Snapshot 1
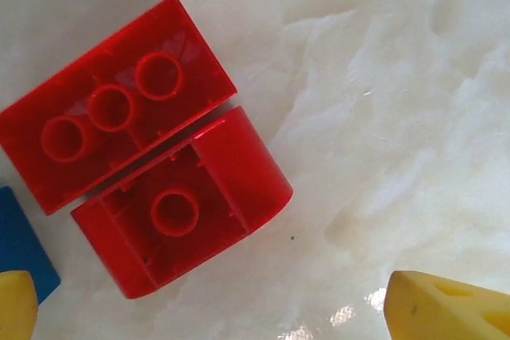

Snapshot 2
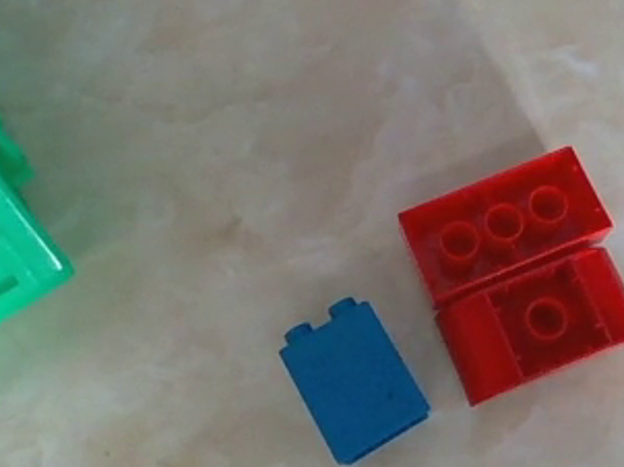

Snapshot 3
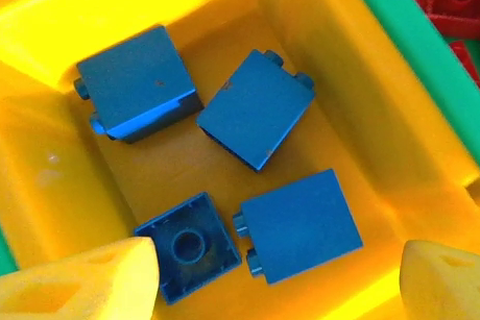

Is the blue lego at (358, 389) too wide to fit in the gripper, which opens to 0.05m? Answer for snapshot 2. No.
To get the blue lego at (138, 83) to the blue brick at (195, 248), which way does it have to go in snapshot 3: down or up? Down.
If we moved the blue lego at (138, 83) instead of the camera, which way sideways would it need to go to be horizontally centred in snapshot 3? Right.
